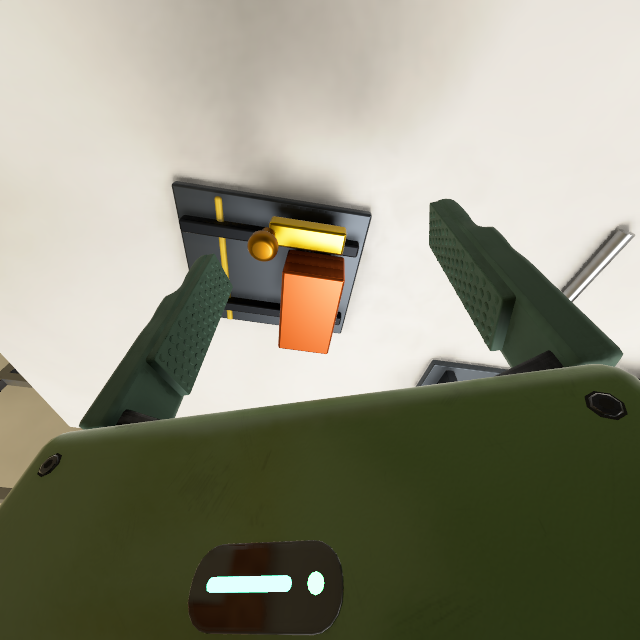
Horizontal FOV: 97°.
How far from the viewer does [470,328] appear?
0.902ft

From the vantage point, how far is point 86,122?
0.18 m

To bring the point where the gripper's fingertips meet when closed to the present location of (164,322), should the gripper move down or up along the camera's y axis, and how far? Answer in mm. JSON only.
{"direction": "down", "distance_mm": 36}

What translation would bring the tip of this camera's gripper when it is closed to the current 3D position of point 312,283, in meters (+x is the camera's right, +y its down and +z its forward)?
(-0.005, 0.012, 0.038)

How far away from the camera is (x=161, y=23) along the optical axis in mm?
146

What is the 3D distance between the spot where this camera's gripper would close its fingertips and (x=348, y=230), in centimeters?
7.5

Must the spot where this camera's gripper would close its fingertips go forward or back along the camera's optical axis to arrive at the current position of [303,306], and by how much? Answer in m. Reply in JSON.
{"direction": "forward", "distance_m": 0.050}

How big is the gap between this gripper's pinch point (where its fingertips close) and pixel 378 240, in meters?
0.09

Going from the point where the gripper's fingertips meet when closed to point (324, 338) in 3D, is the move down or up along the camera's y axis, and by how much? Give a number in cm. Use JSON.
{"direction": "down", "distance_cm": 4.9}

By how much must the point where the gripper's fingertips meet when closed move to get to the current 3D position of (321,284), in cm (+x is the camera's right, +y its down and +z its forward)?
(0.1, 1.3, 3.8)

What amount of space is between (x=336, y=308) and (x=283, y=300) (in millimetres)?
36

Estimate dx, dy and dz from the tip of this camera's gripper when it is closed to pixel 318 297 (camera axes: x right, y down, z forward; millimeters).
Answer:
(-1, 20, 45)

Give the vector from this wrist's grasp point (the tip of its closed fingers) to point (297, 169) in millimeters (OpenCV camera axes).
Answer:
(-15, -65, 47)

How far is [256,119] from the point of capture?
172mm

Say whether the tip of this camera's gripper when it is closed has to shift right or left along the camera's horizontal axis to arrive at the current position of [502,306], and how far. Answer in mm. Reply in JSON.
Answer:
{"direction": "right", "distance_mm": 49}

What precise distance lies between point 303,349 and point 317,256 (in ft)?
0.24

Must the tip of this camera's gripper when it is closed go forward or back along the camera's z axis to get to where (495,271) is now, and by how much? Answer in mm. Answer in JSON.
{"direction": "back", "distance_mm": 59}

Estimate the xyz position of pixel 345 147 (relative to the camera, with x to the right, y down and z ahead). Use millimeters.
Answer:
(16, -109, 179)

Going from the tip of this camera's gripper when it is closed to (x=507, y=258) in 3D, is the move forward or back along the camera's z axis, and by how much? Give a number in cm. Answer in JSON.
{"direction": "back", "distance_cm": 5.7}

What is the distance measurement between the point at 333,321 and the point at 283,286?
0.04m
